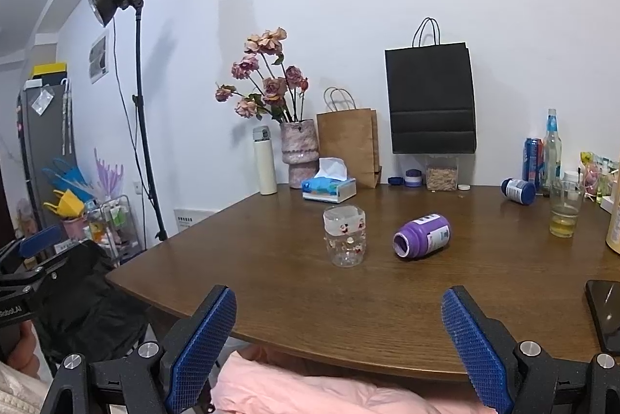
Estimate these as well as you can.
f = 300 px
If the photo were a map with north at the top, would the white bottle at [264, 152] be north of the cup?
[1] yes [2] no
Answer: [1] yes
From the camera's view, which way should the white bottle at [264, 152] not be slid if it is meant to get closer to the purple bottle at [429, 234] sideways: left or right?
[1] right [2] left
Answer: [2] left
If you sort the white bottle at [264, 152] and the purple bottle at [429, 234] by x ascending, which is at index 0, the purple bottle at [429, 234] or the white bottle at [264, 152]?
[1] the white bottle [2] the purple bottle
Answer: [1] the white bottle
